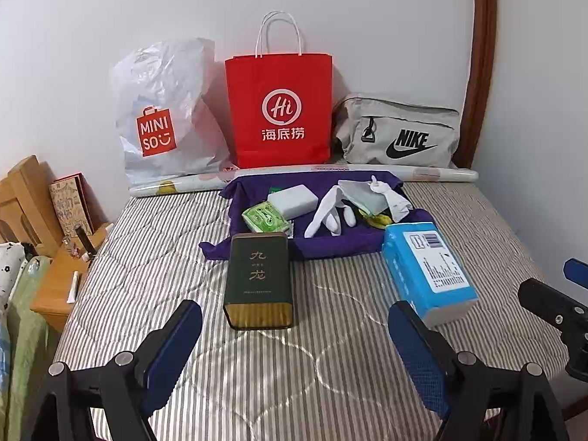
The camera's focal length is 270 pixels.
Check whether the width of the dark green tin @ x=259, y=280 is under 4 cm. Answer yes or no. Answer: No.
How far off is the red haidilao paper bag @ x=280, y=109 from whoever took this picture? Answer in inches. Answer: 21.2 in.
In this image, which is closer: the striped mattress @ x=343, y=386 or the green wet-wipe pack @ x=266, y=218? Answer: The striped mattress.
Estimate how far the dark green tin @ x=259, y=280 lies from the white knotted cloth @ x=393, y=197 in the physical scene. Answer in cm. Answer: 27.6 cm.
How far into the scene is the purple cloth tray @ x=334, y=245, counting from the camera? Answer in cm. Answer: 40.1 cm.
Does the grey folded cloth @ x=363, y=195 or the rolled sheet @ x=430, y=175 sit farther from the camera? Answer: The rolled sheet.
